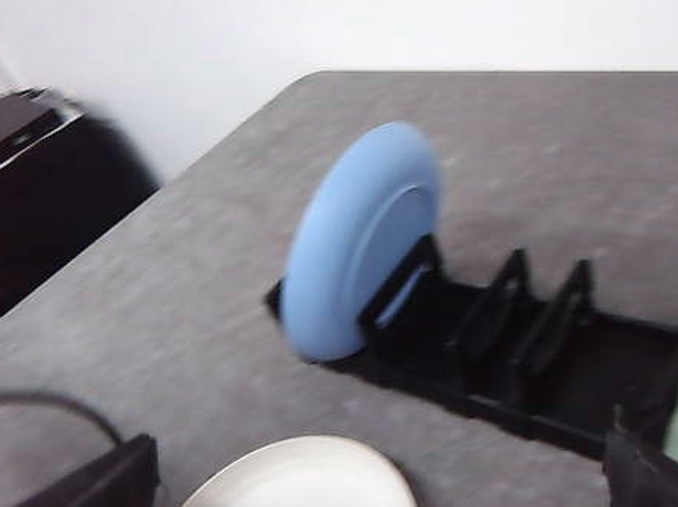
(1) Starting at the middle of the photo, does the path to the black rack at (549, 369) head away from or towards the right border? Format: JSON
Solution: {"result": "towards"}
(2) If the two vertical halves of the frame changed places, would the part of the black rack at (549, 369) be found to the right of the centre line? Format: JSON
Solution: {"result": "no"}
